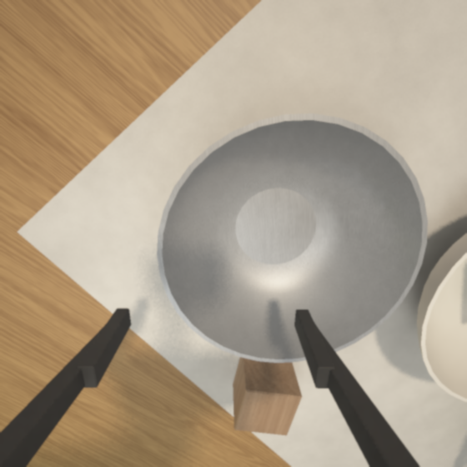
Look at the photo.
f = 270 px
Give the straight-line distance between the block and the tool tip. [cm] ~10.7 centimeters
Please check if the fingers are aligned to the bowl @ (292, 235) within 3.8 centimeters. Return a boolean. False
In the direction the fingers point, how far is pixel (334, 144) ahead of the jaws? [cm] ~3.4 centimeters
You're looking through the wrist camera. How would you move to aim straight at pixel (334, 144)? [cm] 7.4 centimeters to the right, 9.8 centimeters up
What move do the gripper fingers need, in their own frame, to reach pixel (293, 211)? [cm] 5.9 centimeters to the right, 4.8 centimeters up, 6.7 centimeters forward
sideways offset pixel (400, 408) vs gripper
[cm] 19.6 centimeters to the right
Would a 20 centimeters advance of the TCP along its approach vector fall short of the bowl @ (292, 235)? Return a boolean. False
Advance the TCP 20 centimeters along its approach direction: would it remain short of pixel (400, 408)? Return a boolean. False
